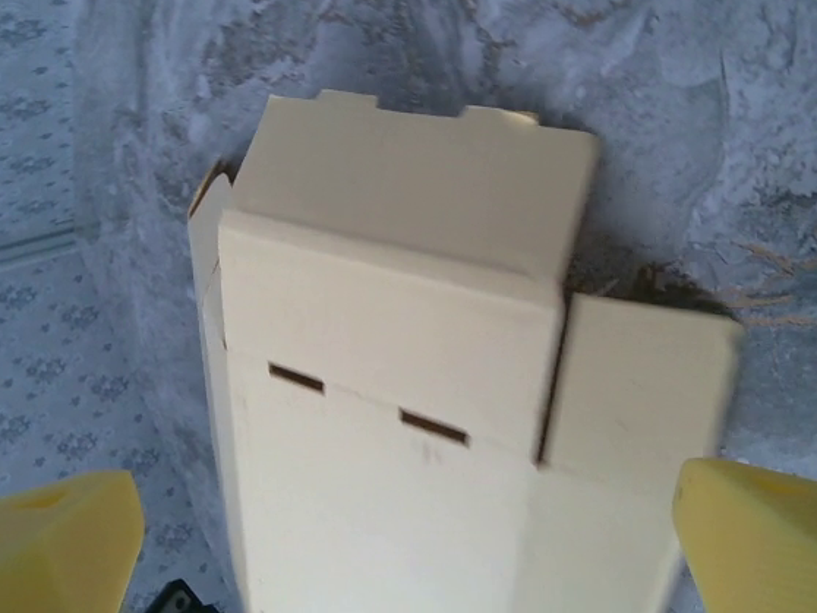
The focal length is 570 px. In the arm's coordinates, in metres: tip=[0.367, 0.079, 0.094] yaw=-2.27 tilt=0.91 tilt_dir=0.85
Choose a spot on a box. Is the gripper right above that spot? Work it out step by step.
Box: at (451, 442)
Going straight down, the gripper lands at: (625, 357)
Gap right in the image ≈ -0.032 m
Gap up in the image ≈ -0.033 m
Image right, in the arm's axes = (cos(yaw), sin(yaw)) = (cos(-2.27), sin(-2.27)) = (-0.644, -0.765)
Image up, in the arm's axes = (-sin(yaw), cos(yaw)) = (0.765, -0.644)
Move = gap right × image right + gap up × image up = -0.032 × (-0.644, -0.765) + (-0.033) × (0.765, -0.644) = (-0.005, 0.046) m
Target = tip + move = (0.367, 0.079) + (-0.005, 0.046) = (0.362, 0.125) m
Distance to move = √((-0.005)² + 0.046²) = 0.046 m
Lined up (within 0.02 m)? 0.046 ≥ 0.02, so no
